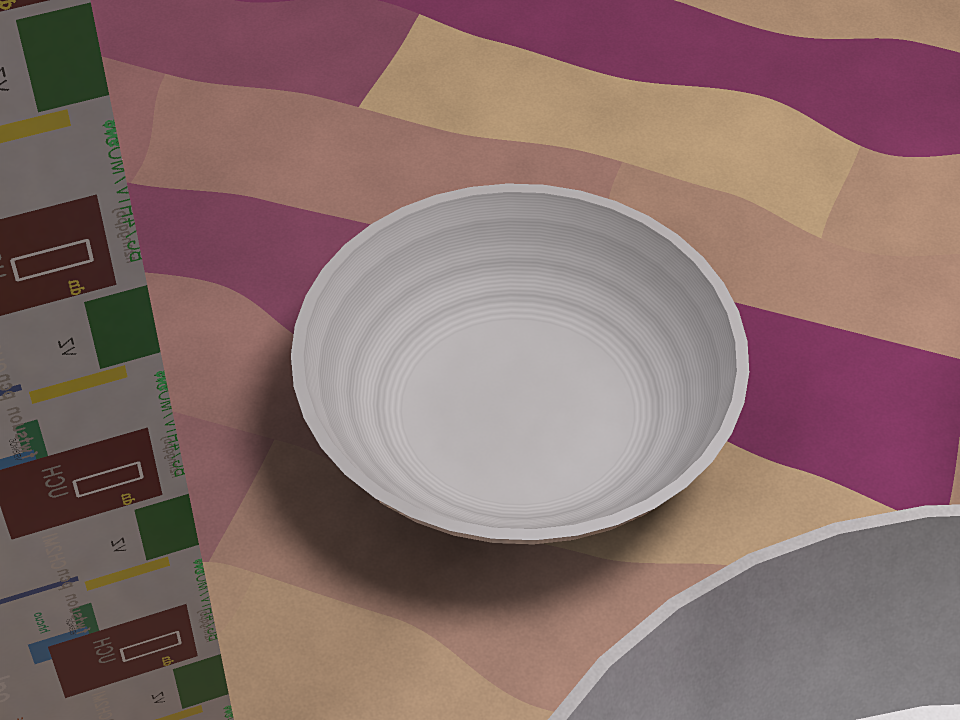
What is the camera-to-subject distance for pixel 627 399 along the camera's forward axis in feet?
1.585

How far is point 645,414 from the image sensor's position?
0.478m

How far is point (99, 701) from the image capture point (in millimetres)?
367

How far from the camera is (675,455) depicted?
46.0 cm

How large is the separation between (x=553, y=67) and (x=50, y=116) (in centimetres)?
32.8

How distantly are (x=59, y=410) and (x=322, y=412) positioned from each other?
0.525ft

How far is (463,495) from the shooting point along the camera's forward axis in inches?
18.25

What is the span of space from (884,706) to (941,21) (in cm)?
24.4

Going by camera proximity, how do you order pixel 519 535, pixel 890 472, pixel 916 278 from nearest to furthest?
pixel 519 535
pixel 890 472
pixel 916 278

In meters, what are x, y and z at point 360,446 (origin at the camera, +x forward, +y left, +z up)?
(0.461, 0.029, -0.021)

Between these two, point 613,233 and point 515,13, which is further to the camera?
point 515,13

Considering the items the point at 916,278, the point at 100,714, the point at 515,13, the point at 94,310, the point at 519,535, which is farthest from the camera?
the point at 515,13

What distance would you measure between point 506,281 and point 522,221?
0.65 inches

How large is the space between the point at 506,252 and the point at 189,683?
0.169 m

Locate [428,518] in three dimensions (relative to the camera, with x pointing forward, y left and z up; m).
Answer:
(0.431, 0.012, -0.036)

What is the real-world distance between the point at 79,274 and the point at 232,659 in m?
0.182

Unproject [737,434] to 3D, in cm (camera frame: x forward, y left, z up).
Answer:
(48.1, -6.5, -1.9)

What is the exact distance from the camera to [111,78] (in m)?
0.562

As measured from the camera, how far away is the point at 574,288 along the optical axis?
0.499 meters

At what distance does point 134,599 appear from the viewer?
34.5cm

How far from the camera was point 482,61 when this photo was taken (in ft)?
1.864

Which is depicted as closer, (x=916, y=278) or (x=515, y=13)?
(x=916, y=278)

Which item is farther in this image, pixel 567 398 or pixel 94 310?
pixel 567 398
